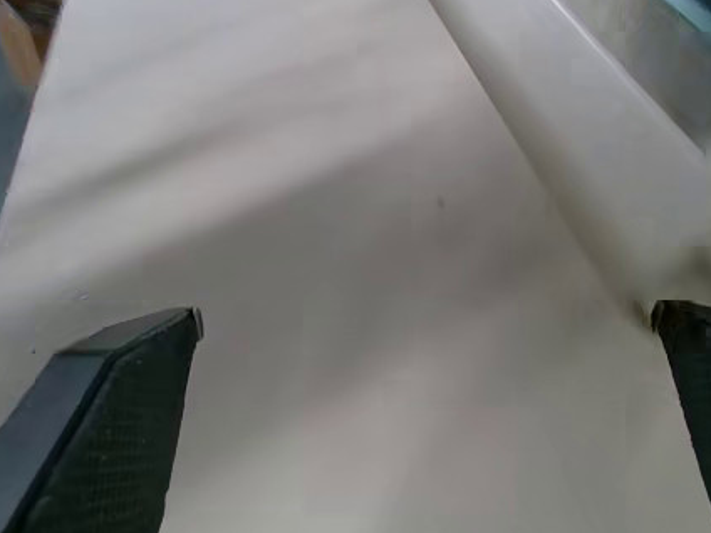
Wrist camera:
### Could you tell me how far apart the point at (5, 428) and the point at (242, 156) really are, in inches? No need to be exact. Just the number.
9

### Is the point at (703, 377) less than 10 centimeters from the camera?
Yep.

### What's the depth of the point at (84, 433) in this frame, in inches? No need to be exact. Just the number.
3

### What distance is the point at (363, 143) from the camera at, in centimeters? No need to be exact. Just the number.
30

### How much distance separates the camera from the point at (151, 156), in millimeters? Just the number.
295

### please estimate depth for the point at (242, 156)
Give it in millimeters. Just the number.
293

